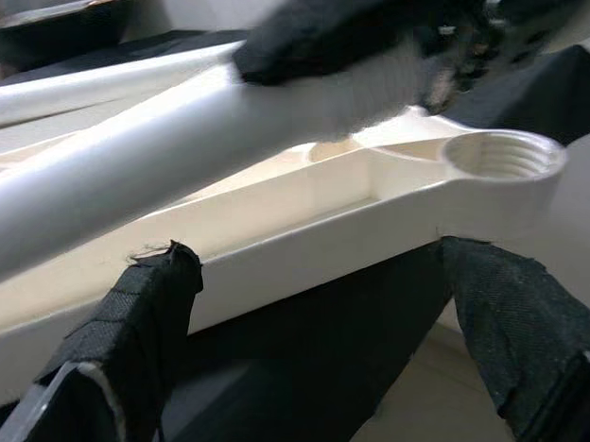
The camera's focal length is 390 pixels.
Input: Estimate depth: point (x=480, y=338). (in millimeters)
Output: 83mm
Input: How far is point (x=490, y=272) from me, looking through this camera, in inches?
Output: 3.2in
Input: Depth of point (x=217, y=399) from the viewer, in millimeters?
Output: 171mm
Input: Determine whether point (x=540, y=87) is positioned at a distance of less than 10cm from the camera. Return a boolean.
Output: false
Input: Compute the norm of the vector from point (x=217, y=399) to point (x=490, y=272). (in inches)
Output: 5.3in
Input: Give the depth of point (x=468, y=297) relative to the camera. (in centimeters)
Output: 8.9cm
